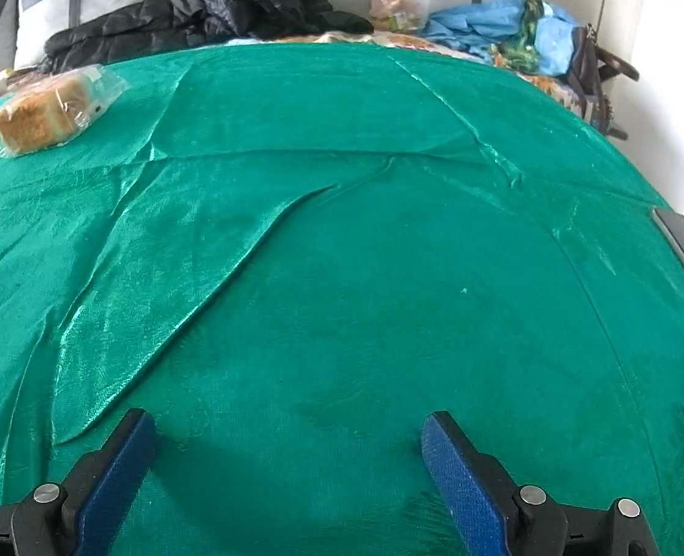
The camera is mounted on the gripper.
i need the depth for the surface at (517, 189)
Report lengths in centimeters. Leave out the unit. 22.7
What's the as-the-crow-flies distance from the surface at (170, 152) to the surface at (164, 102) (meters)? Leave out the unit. 0.105
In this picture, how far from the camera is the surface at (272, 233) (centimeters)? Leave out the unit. 17.0
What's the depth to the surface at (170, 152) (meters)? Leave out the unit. 0.216
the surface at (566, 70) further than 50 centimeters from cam Yes.
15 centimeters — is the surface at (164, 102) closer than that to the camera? No.
